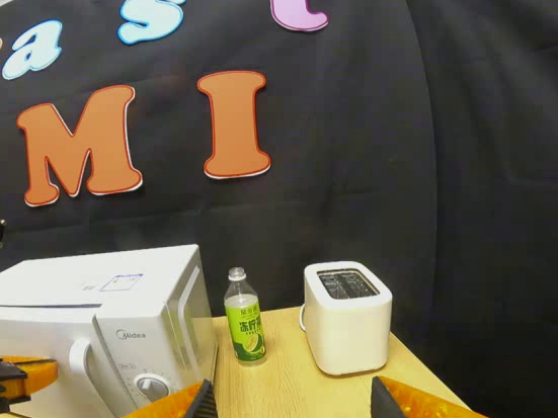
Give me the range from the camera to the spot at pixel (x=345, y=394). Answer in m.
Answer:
0.410 metres.
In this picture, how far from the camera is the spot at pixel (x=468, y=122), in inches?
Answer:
26.8 inches.
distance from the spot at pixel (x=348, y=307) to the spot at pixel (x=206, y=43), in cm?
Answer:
74.6 centimetres.
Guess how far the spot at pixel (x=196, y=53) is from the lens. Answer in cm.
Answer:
70.0 centimetres.
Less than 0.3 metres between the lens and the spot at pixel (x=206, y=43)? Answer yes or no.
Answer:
No.
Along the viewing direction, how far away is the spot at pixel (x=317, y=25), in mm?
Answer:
736 millimetres.
